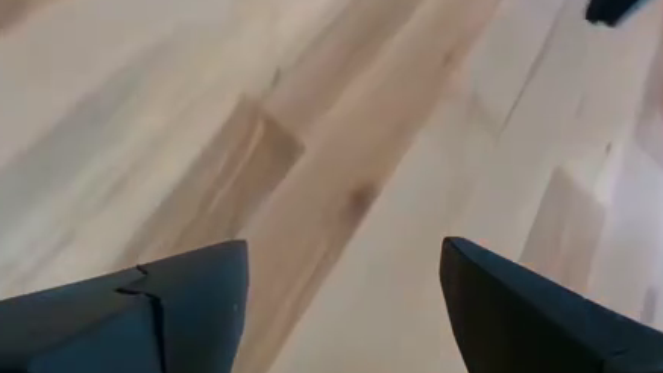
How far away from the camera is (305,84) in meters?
0.254

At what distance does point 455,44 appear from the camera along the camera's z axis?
0.319 metres

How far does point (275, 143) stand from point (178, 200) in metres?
0.055

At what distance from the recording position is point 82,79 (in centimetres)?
20.2

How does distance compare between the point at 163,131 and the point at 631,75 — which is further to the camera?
the point at 631,75

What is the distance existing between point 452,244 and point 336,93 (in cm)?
17.0

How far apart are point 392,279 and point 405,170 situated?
6.0cm

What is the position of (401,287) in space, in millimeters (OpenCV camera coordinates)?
(33, 48, 238)

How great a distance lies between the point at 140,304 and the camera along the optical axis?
0.197ft

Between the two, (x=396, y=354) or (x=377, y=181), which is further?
(x=377, y=181)

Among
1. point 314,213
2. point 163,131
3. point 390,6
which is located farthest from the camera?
point 390,6

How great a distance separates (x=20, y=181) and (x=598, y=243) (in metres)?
0.315

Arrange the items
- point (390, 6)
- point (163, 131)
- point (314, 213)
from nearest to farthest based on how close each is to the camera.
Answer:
point (163, 131), point (314, 213), point (390, 6)

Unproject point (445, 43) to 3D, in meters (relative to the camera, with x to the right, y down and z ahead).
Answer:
(0.072, -0.091, 0.315)

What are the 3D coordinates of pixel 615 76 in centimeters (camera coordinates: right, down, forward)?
(21.9, -8.5, 39.1)

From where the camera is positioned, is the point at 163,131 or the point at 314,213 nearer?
the point at 163,131

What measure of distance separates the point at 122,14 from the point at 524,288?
213 millimetres

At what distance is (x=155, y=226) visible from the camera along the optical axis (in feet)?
0.640

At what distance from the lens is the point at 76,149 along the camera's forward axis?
0.191 meters

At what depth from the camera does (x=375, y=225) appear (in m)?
0.244

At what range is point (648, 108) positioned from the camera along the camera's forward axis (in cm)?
39.5

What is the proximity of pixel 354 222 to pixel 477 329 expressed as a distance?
14.9 cm

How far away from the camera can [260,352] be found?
197 mm
